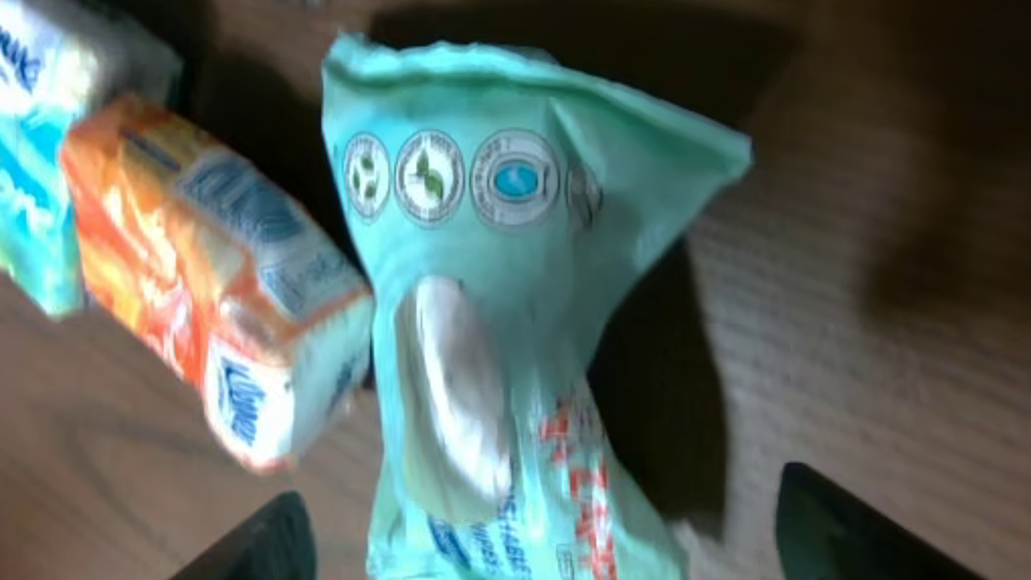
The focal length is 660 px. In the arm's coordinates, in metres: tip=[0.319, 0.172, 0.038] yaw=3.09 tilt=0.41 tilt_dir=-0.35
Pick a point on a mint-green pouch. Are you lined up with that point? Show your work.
Mint-green pouch: pixel (490, 320)
Spot straight below the gripper: (559, 483)
Error right in the picture ≈ -0.010 m
Error up in the picture ≈ 0.027 m
Picture right, in the arm's axes = (cos(yaw), sin(yaw)) = (cos(3.09), sin(3.09)) = (-0.999, 0.052)
Picture up, in the arm's axes = (-sin(yaw), cos(yaw)) = (-0.052, -0.999)
Move = error right × picture right + error up × picture up = -0.010 × (-0.999, 0.052) + 0.027 × (-0.052, -0.999) = (0.009, -0.027) m
Target = tip + move = (0.319, 0.172) + (0.009, -0.027) = (0.328, 0.145) m
Distance to move = √(0.009² + (-0.027)²) = 0.028 m
Lined up (within 0.02 m)? 0.028 ≥ 0.02, so no
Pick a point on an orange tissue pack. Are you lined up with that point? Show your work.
Orange tissue pack: pixel (217, 281)
Spot straight below the gripper: (559, 483)
Error right in the picture ≈ -0.068 m
Error up in the picture ≈ 0.028 m
Picture right, in the arm's axes = (cos(yaw), sin(yaw)) = (cos(3.09), sin(3.09)) = (-0.999, 0.052)
Picture up, in the arm's axes = (-sin(yaw), cos(yaw)) = (-0.052, -0.999)
Move = error right × picture right + error up × picture up = -0.068 × (-0.999, 0.052) + 0.028 × (-0.052, -0.999) = (0.066, -0.032) m
Target = tip + move = (0.319, 0.172) + (0.066, -0.032) = (0.385, 0.140) m
Distance to move = √(0.066² + (-0.032)²) = 0.073 m
Lined up (within 0.02 m)? 0.073 ≥ 0.02, so no
